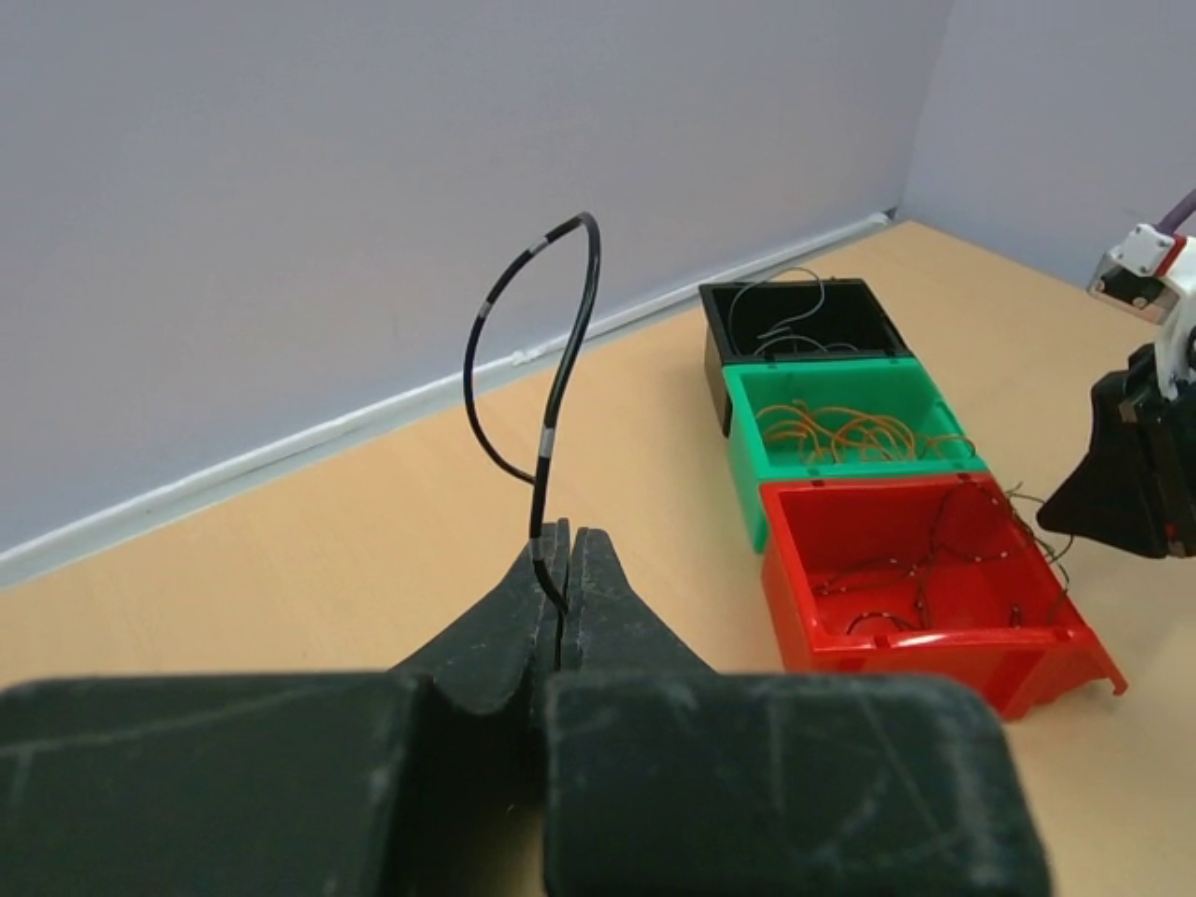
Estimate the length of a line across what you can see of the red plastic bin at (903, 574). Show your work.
Real size ≈ 16.6 cm
Edges: (770, 605), (1065, 593)
Apparent size = √((1065 - 770)² + (605 - 593)²) = 295 px
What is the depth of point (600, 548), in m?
0.127
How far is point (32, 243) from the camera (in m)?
0.418
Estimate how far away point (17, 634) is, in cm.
45.5
